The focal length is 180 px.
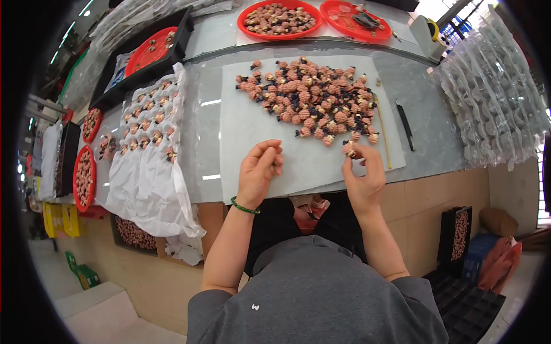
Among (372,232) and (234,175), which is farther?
(234,175)

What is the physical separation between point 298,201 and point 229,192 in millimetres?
542

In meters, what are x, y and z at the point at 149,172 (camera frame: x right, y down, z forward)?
(-0.294, 0.001, 0.289)

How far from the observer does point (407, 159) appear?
0.347 meters

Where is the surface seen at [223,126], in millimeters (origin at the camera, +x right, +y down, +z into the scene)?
(-138, -97, 351)

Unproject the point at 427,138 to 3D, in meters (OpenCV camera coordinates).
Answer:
(0.371, -0.090, 0.356)

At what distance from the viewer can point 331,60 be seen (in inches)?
15.12

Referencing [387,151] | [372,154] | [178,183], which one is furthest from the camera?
[387,151]

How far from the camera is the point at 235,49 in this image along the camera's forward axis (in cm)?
39.2

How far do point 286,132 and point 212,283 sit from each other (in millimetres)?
331

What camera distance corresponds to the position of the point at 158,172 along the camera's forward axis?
0.300 meters

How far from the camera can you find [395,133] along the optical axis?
0.350 meters

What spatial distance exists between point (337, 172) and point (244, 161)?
0.590ft

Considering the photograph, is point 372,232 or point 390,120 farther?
point 390,120

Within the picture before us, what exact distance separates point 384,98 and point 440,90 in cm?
29.5

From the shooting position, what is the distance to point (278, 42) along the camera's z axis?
397mm

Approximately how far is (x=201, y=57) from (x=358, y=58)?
1.486 feet

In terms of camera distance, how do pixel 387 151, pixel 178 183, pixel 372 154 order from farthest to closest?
pixel 387 151
pixel 178 183
pixel 372 154

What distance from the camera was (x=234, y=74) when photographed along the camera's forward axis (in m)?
0.363

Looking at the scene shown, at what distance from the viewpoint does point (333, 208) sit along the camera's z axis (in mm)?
579

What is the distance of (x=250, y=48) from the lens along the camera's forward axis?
39.6 cm

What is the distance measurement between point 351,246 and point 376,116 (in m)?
0.328
